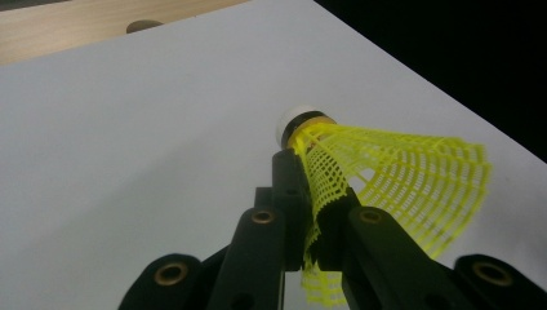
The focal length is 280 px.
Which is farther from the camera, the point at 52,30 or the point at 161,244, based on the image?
the point at 52,30

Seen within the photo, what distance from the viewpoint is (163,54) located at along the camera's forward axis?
0.281 metres

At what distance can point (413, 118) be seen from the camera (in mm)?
334

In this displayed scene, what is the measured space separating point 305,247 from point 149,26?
347 millimetres

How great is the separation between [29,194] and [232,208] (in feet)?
0.428

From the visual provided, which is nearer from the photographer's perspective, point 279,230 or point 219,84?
point 279,230

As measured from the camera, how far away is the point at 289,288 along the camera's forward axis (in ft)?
0.615

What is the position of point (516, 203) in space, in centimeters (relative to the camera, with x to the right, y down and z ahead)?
(26.0, 5.2, 29.8)

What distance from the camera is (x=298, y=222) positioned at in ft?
0.259

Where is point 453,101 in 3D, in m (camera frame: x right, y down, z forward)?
(0.245, -0.073, 0.379)

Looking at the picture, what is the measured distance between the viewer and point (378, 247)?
2.38 inches

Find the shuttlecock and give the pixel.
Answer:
(387, 177)

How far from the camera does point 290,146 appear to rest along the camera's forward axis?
12.8 cm

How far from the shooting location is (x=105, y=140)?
21.2 cm

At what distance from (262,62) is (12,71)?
221 mm

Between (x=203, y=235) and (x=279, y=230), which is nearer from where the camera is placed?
(x=279, y=230)

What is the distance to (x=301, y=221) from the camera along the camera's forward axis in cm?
7.9

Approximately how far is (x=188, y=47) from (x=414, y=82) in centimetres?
29.5
